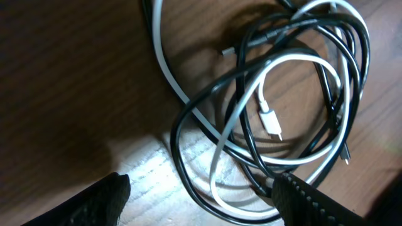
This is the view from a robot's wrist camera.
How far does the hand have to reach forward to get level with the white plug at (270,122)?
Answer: 4.9 cm.
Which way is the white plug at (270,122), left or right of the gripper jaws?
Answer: Right.
